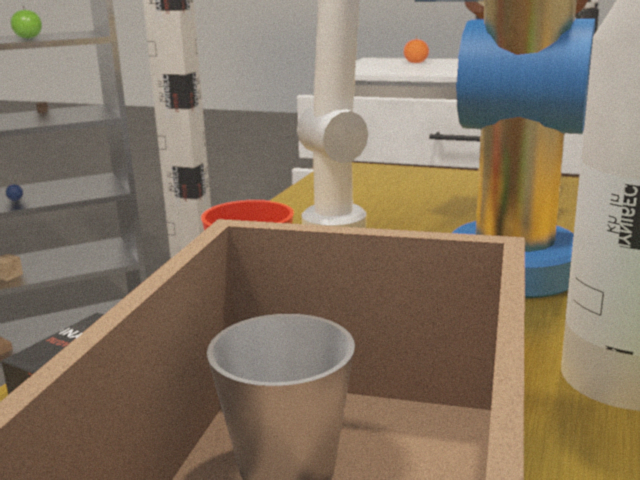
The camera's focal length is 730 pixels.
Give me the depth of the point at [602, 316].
That's 47.3 centimetres.
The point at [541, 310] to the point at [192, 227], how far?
Best guess: 152.2 centimetres.
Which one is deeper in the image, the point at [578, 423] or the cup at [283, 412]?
The point at [578, 423] is further.
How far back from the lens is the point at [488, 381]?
47.3 centimetres.
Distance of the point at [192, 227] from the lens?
The depth is 204.1 centimetres.
